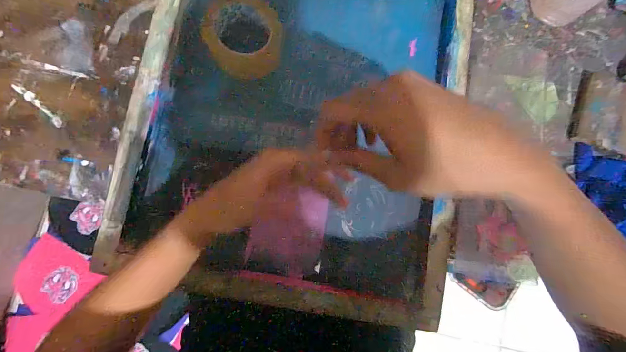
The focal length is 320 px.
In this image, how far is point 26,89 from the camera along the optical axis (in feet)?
1.483

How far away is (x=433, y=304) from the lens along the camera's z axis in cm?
42.2

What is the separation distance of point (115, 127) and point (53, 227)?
0.155 meters

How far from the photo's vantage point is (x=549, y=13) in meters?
0.507

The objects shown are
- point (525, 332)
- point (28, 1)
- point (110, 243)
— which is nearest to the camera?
point (110, 243)

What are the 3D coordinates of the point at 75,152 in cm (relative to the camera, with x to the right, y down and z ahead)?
(-33.2, -3.4, 45.1)

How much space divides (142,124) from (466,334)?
1306 millimetres

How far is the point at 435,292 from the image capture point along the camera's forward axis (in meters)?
0.425

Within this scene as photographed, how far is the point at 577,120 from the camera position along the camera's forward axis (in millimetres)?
479

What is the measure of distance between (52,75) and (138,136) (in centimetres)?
17.4

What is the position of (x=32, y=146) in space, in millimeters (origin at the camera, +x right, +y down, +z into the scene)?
(-386, -41, 444)

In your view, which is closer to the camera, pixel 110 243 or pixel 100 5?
pixel 110 243

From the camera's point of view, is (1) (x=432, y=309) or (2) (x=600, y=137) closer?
(1) (x=432, y=309)

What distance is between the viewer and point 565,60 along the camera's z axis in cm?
50.1

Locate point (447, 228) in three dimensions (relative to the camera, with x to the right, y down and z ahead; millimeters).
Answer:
(188, 73, 439)

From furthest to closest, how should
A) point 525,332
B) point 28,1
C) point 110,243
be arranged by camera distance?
1. point 525,332
2. point 28,1
3. point 110,243

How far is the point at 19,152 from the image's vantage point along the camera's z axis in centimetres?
44.0

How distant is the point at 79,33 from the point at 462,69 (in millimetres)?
558

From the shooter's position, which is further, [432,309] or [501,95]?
[501,95]

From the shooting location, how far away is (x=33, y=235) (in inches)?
16.46

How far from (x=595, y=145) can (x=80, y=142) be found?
763 mm

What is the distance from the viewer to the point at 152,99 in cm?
43.2

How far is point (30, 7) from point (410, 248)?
63.4 centimetres
